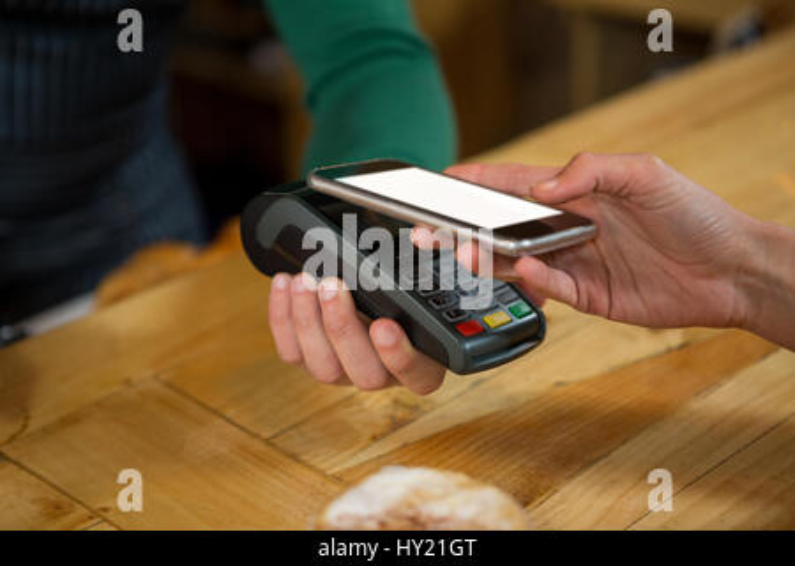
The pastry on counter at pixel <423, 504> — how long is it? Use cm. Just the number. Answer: 8.7
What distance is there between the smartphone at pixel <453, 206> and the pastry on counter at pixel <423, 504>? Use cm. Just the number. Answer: 14.1
